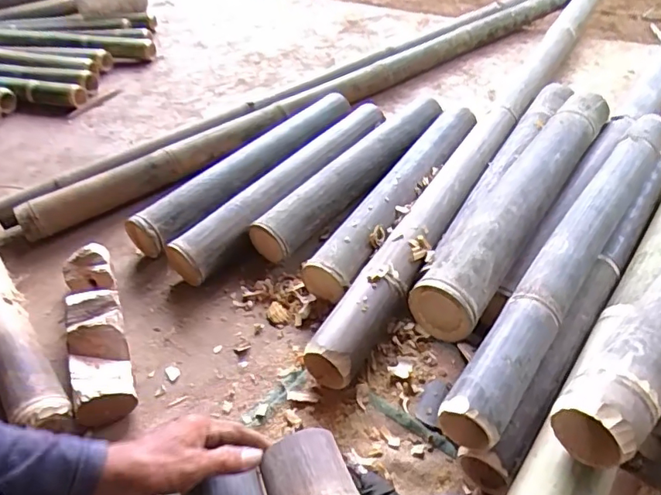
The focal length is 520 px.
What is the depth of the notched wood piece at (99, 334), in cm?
72.9
